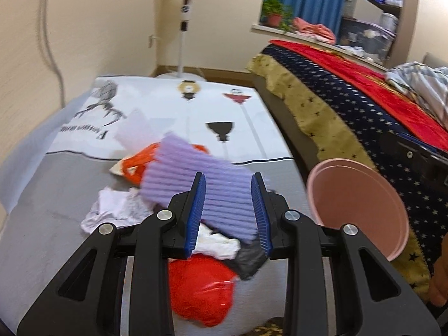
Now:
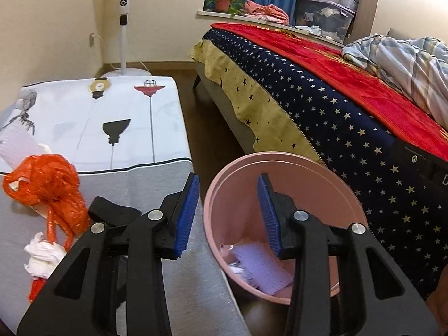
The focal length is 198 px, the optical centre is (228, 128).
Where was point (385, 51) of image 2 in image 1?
[423, 79]
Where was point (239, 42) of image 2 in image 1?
[304, 63]
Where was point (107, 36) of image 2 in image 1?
[164, 39]
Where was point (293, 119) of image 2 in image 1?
[356, 135]
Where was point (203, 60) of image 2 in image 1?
[262, 74]
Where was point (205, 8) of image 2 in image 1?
[259, 23]
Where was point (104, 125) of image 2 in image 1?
[208, 124]
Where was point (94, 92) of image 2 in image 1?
[185, 93]
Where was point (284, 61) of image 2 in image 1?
[348, 87]
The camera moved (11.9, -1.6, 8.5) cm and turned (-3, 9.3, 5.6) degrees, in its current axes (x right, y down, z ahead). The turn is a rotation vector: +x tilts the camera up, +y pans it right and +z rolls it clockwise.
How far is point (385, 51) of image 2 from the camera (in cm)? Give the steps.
Same point in image 1: (423, 79)
Lens distortion: too large to triangulate
Depth ≈ 58.1 cm
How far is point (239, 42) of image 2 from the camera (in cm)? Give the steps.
Same point in image 1: (304, 63)
Lens distortion: too large to triangulate
Depth ≈ 65.0 cm
